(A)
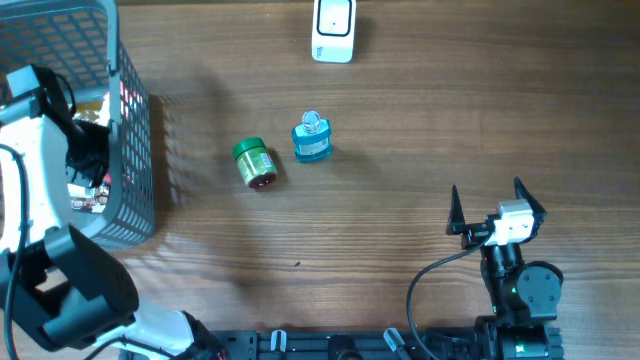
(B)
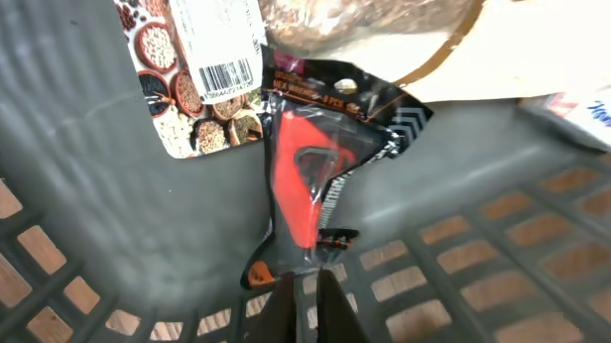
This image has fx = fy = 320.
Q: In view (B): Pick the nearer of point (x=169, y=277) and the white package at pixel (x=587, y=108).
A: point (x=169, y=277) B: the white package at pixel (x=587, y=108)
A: B
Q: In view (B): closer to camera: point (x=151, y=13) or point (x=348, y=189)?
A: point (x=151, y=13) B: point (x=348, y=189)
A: A
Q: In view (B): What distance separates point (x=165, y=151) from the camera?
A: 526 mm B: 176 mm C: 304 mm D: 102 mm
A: B
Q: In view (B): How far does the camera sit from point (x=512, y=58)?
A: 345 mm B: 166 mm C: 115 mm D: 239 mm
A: B
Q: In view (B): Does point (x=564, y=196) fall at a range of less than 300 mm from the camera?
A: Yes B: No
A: A
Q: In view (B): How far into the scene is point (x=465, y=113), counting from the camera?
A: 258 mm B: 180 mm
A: B
